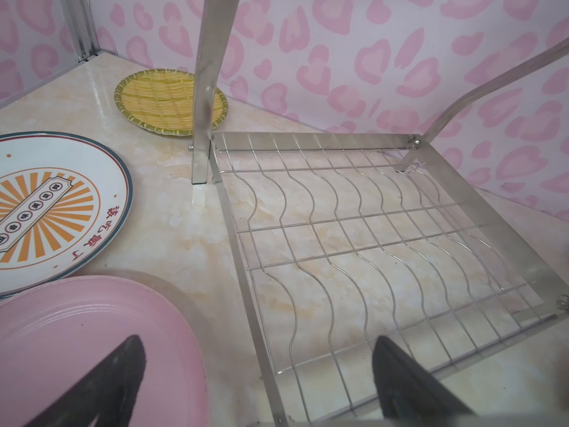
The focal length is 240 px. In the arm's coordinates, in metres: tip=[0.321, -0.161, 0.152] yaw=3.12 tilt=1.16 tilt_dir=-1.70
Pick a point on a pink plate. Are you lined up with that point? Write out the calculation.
Pink plate: at (63, 351)
Spot straight below the gripper: (211, 390)
Error right in the picture ~ -0.124 m
Error up in the picture ~ 0.023 m
Picture right, in the arm's axes = (cos(yaw), sin(yaw)) = (cos(3.12), sin(3.12)) = (-1.000, 0.022)
Picture up, in the arm's axes = (-sin(yaw), cos(yaw)) = (-0.022, -1.000)
Move = error right * picture right + error up * picture up = -0.124 * (-1.000, 0.022) + 0.023 * (-0.022, -1.000) = (0.123, -0.026) m
Goal = tip + move = (0.321, -0.161) + (0.123, -0.026) = (0.444, -0.187) m
Length of the move = sqrt(0.123**2 + (-0.026)**2) = 0.126 m
Lined up (within 0.02 m)? 0.126 >= 0.02, so no
